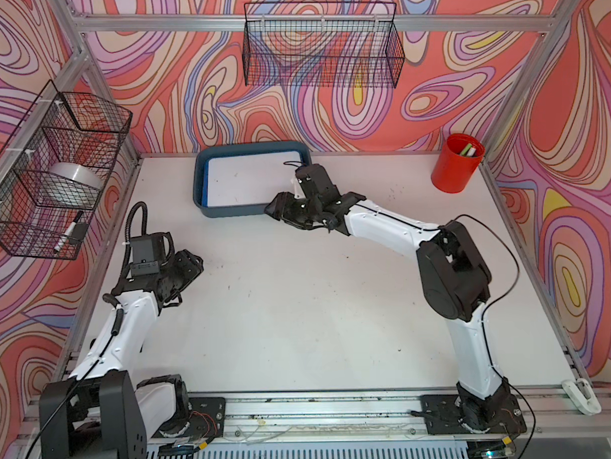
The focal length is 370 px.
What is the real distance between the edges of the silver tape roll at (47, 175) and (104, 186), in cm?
9.9
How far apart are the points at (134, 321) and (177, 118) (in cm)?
76.1
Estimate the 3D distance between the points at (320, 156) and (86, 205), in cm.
72.8
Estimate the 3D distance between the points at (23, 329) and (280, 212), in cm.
58.6
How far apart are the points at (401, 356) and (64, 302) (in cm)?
80.8
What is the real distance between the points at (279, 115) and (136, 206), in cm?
58.4
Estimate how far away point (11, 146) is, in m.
0.72
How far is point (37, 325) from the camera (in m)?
0.80
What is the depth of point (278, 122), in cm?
117.4
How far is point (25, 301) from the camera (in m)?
0.77
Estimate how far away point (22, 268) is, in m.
0.76
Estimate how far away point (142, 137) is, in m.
1.21
